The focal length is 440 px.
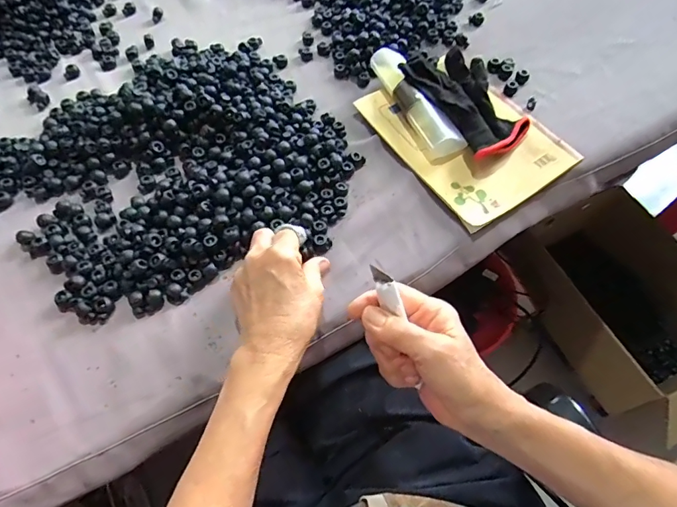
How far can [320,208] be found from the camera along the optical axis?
0.434m

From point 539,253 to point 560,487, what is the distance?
55.1 centimetres

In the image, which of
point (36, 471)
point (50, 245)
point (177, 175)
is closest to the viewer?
point (36, 471)

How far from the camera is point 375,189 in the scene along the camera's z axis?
46.0 cm

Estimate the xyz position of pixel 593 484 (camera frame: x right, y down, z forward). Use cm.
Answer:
(17.0, 15.3, 29.0)

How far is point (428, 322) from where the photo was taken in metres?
0.311

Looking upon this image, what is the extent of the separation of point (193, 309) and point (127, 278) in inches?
2.51

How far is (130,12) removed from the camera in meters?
0.633

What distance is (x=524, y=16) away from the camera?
22.61 inches

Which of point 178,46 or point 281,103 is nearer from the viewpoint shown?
point 281,103

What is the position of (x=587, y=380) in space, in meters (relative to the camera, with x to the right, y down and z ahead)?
(0.449, 0.230, 0.789)

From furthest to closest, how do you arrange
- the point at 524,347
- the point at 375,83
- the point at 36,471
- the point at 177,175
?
the point at 524,347
the point at 375,83
the point at 177,175
the point at 36,471

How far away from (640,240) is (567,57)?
0.469m

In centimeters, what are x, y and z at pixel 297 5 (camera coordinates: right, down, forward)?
(-6.0, -35.9, 63.1)

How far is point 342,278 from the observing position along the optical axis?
404 millimetres

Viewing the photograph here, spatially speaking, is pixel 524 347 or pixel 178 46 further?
pixel 524 347

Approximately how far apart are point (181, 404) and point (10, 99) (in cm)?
45.4

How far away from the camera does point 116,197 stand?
17.53 inches

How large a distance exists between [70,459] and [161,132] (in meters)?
0.319

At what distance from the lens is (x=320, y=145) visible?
461 mm

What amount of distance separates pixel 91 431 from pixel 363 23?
1.796ft

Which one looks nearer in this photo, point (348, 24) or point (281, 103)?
point (281, 103)

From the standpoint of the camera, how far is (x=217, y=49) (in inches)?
22.40
